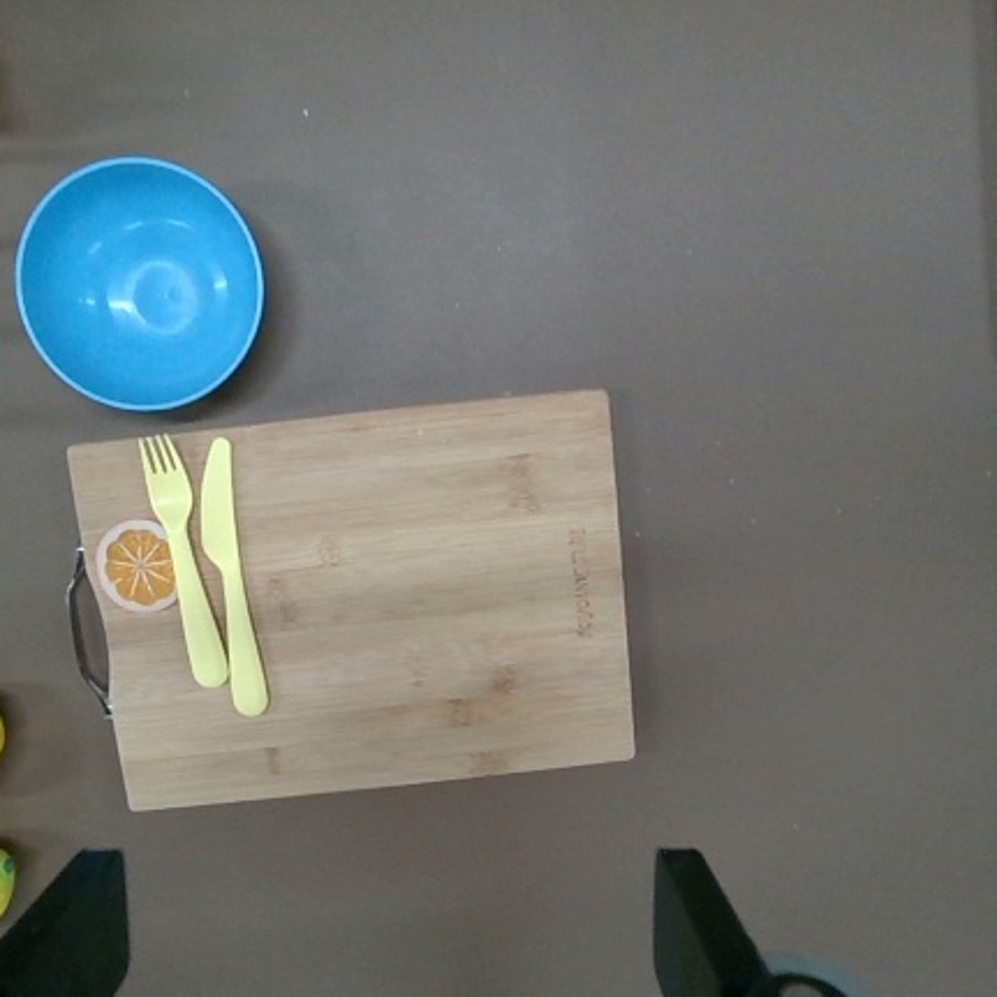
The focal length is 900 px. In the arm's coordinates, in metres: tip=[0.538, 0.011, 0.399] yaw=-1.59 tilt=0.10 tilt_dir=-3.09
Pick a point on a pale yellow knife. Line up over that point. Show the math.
Pale yellow knife: at (218, 491)
Where the gripper would land: (427, 513)
Error right in the picture ≈ -0.126 m
Error up in the picture ≈ 0.018 m
Picture right, in the arm's axes = (cos(yaw), sin(yaw)) = (cos(-1.59), sin(-1.59)) = (-0.019, -1.000)
Picture up, in the arm's axes = (-sin(yaw), cos(yaw)) = (1.000, -0.019)
Move = error right * picture right + error up * picture up = -0.126 * (-0.019, -1.000) + 0.018 * (1.000, -0.019) = (0.020, 0.126) m
Target = tip + move = (0.538, 0.011) + (0.020, 0.126) = (0.558, 0.137) m
Distance to move = sqrt(0.020^2 + 0.126^2) = 0.128 m
Lined up already (within 0.02 m)? 0.128 >= 0.02, so no
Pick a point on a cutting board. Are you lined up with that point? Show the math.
Cutting board: at (433, 549)
Where the gripper would land: (427, 513)
Error right in the picture ≈ 0.003 m
Error up in the picture ≈ -0.022 m
Picture right, in the arm's axes = (cos(yaw), sin(yaw)) = (cos(-1.59), sin(-1.59)) = (-0.019, -1.000)
Picture up, in the arm's axes = (-sin(yaw), cos(yaw)) = (1.000, -0.019)
Move = error right * picture right + error up * picture up = 0.003 * (-0.019, -1.000) + (-0.022) * (1.000, -0.019) = (-0.022, -0.003) m
Target = tip + move = (0.538, 0.011) + (-0.022, -0.003) = (0.516, 0.008) m
Distance to move = sqrt((-0.022)^2 + (-0.003)^2) = 0.022 m
Lined up (within 0.02 m)? 0.022 >= 0.02, so no
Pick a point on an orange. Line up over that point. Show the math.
Orange: at (135, 565)
Where the gripper would land: (427, 513)
Error right in the picture ≈ -0.180 m
Error up in the picture ≈ -0.026 m
Picture right, in the arm's axes = (cos(yaw), sin(yaw)) = (cos(-1.59), sin(-1.59)) = (-0.019, -1.000)
Picture up, in the arm's axes = (-sin(yaw), cos(yaw)) = (1.000, -0.019)
Move = error right * picture right + error up * picture up = -0.180 * (-0.019, -1.000) + (-0.026) * (1.000, -0.019) = (-0.023, 0.180) m
Target = tip + move = (0.538, 0.011) + (-0.023, 0.180) = (0.515, 0.191) m
Distance to move = sqrt((-0.023)^2 + 0.180^2) = 0.181 m
Lined up already (within 0.02 m)? 0.181 >= 0.02, so no
